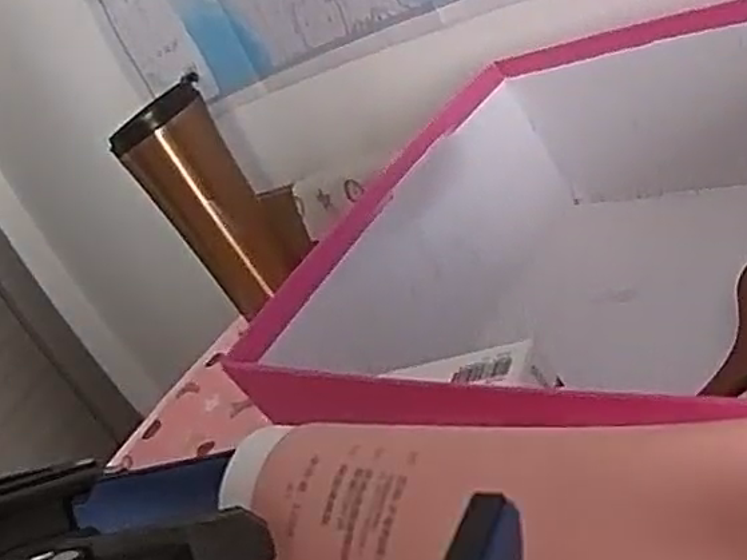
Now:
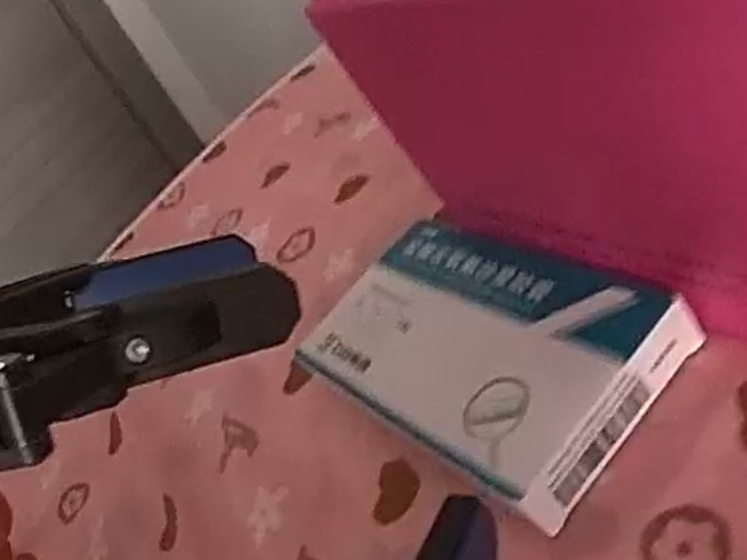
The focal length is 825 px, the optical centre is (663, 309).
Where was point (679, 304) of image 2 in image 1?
hidden
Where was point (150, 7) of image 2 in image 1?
[63, 268]
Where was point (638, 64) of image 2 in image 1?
[418, 417]
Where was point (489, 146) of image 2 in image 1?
hidden
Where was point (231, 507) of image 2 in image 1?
out of view
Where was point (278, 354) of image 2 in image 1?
out of view
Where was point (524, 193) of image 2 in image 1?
hidden
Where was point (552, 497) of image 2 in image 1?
out of view
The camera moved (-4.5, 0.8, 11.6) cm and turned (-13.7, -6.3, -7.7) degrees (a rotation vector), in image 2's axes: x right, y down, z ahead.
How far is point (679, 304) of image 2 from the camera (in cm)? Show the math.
Match in image 1: hidden, so can't triangulate
Depth ~ 20.3 cm
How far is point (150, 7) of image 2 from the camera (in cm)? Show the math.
Match in image 1: (63, 268)
Lens distortion: too large to triangulate
Depth ~ 114.5 cm
